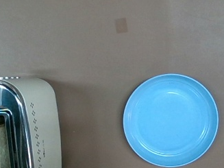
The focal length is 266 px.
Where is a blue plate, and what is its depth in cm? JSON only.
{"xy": [170, 119], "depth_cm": 57.3}
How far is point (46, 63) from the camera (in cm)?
57.5
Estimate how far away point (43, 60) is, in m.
0.574
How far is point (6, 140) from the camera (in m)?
0.437
